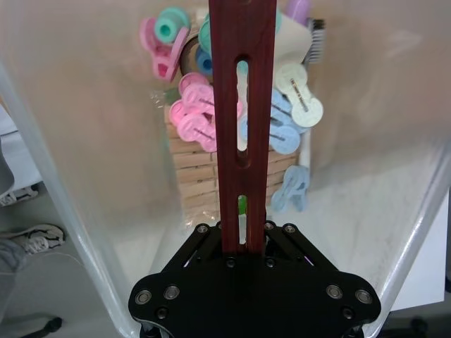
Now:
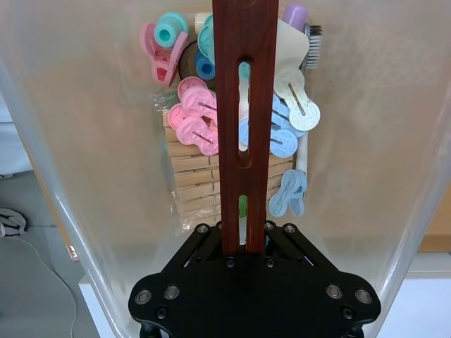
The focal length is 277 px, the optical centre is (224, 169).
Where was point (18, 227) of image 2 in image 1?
[57, 238]
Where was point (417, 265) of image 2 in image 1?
[398, 158]
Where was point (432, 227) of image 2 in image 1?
[402, 118]
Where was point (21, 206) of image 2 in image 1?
[55, 219]
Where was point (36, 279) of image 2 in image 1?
[87, 282]
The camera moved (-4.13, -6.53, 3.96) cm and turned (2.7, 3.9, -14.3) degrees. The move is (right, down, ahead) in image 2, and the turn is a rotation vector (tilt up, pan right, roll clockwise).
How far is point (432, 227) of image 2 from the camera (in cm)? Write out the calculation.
Same point in image 1: (402, 118)
Lens distortion: small
Without the rotation = (402, 118) rotated by (-2.7, -3.9, 14.3) degrees = (381, 174)
Disparity in y = 174 - 227 = -53 px
Pixels from centre = 174 - 169 = 5 px
Depth = (focal length * move down - pixels from centre * move ahead) / disparity = (277 * (-6.53) - 5 * 3.96) / (-53) = (-1808.81 - 19.8) / (-53) = -1828.61 / (-53) = 34.5 cm
